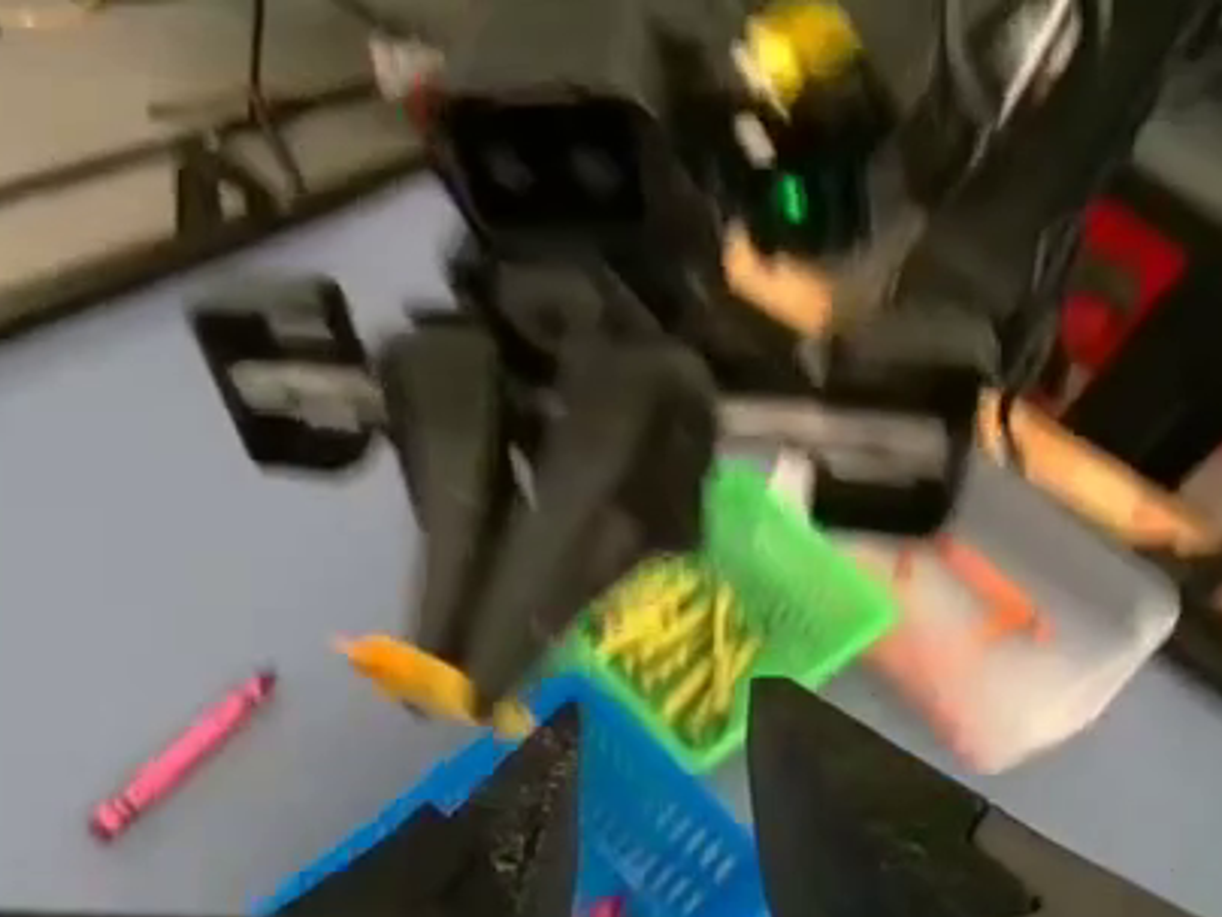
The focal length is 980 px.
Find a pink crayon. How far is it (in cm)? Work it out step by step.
Location: (179, 752)
Edge pixels: (93, 835), (274, 674)
Size in pixels = sqrt((274 - 93)^2 + (835 - 674)^2) = 242 px
Real size: about 8.8 cm
Distance from the camera = focal length * real size / size in pixels = 980 * 8.8 / 242 = 35.6 cm
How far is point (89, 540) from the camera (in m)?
0.416
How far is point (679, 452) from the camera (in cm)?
20.7
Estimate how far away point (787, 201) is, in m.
0.278
